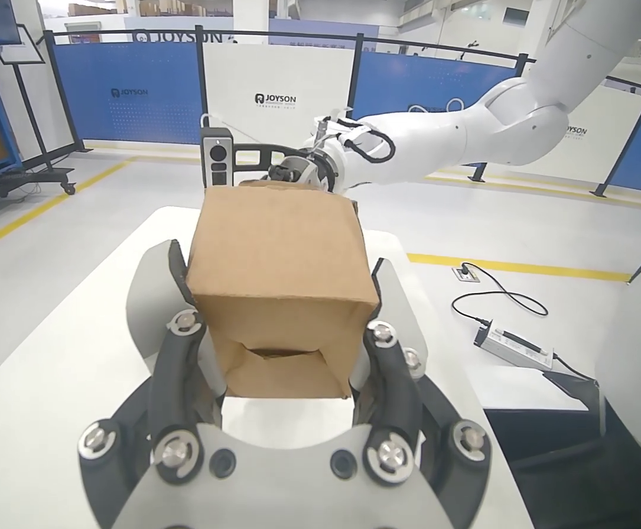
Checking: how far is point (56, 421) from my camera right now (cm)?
25cm
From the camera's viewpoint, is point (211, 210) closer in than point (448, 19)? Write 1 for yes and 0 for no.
1
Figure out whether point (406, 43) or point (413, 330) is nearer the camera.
Point (413, 330)
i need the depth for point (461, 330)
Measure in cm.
135cm
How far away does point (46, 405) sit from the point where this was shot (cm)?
26cm
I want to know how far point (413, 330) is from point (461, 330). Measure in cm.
142cm
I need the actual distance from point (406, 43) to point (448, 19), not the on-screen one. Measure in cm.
299cm
